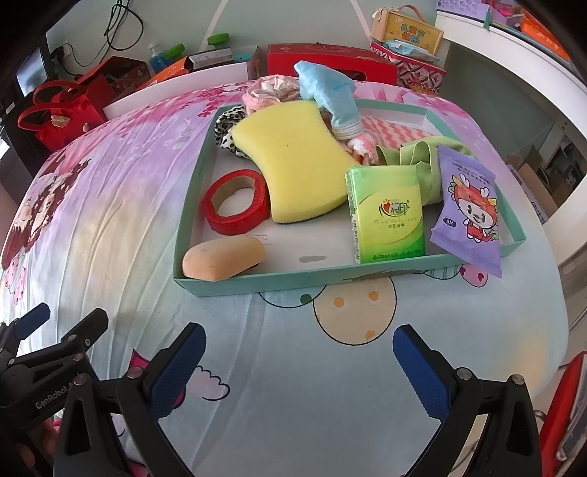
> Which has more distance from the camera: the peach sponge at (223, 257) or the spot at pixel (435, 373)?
peach sponge at (223, 257)
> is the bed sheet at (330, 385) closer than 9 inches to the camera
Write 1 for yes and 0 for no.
1
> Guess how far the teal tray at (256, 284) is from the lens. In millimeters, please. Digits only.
133
